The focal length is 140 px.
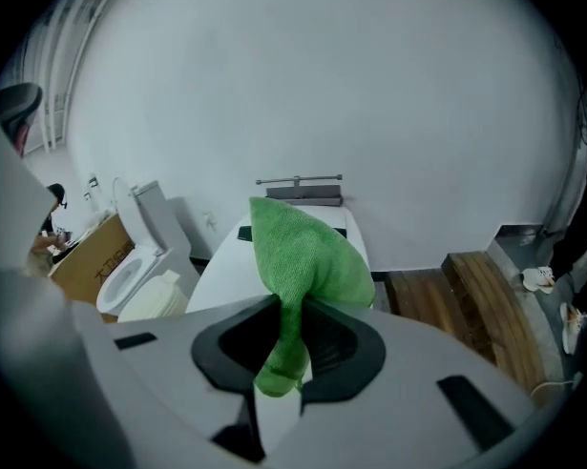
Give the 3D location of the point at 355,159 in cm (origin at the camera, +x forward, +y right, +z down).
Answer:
(41.2, 20.2, -24.2)

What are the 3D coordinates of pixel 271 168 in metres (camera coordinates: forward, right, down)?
(0.488, -0.080, -0.240)

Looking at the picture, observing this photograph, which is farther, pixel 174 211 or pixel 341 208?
pixel 174 211

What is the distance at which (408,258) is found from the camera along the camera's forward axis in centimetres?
60.5

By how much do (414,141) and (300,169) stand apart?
0.397 metres

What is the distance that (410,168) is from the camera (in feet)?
1.240

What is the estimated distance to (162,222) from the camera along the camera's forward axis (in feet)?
1.843

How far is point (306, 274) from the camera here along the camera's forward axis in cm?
10.2

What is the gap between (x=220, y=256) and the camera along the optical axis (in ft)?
1.221

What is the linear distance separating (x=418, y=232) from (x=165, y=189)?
4.308 ft

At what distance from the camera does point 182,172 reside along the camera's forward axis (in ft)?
1.852

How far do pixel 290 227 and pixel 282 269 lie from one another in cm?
3.3

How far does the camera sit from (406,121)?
29.7 cm

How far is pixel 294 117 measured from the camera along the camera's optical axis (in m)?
0.370

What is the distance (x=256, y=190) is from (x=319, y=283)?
1.733 feet

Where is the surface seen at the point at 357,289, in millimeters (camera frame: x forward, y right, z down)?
(113, 54, 47)

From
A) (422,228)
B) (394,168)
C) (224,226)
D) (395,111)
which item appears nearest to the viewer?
(395,111)

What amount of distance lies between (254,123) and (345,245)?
0.506 m

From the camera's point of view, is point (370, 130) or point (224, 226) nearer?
point (370, 130)

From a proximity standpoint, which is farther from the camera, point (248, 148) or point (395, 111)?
point (248, 148)

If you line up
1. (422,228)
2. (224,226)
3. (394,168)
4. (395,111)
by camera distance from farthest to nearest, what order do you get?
(224,226) → (422,228) → (394,168) → (395,111)

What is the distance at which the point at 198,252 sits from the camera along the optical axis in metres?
0.933

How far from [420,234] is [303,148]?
2.000ft
